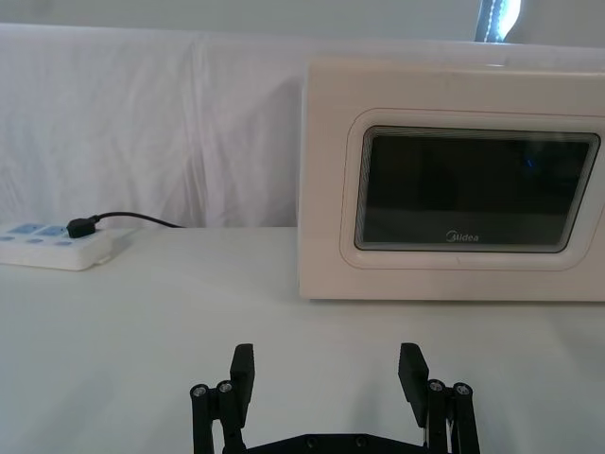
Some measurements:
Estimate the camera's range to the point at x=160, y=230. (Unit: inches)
24.2
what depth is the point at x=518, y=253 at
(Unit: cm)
39.4
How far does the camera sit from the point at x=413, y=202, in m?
0.367
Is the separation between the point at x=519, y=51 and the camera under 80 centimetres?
Yes
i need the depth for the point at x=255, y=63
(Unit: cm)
60.1
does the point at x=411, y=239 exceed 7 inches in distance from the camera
Yes
